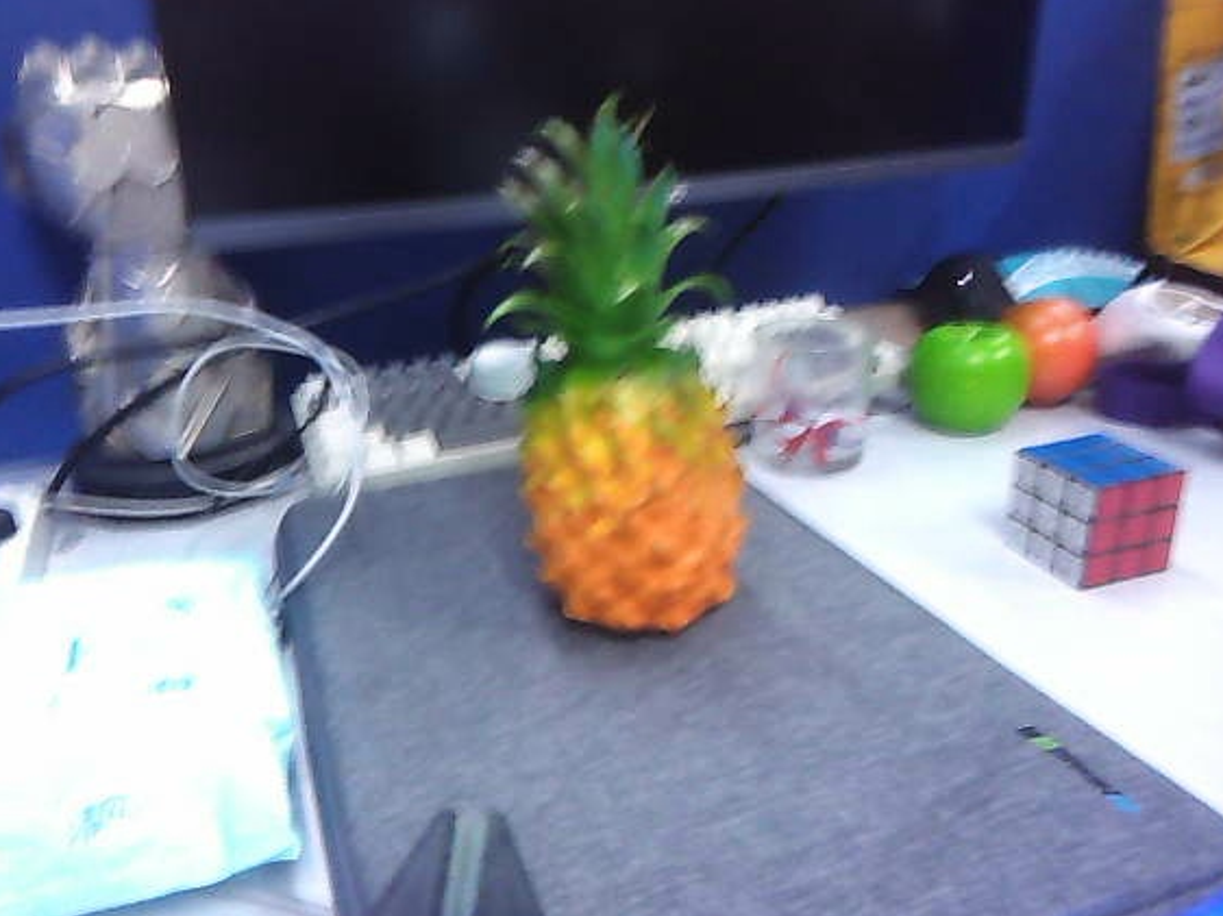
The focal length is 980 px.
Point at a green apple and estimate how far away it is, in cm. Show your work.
Position in the image: (971, 368)
Endpoints: (969, 323), (969, 431)
Size in the image = 431 - 323 = 108 px
Physical size ≈ 7.8 cm
Depth = focal length · physical size / size in the image = 980 · 7.8 / 108 = 70.8 cm
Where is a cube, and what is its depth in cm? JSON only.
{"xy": [1093, 505], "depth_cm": 49.1}
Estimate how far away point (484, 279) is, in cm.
78.8
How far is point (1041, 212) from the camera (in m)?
0.950
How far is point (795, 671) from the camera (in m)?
0.414
